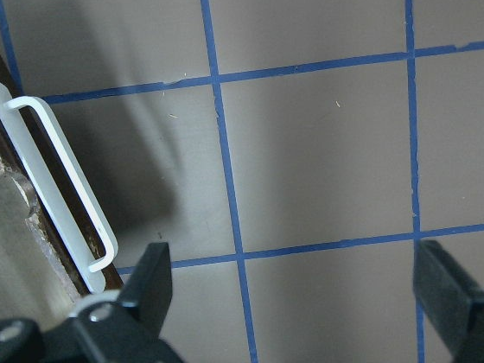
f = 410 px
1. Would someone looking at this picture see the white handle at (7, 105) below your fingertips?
no
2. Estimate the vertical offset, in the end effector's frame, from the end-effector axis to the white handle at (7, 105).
up 4.1 centimetres
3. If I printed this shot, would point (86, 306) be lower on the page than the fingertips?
yes
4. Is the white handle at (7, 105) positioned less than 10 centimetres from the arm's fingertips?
no
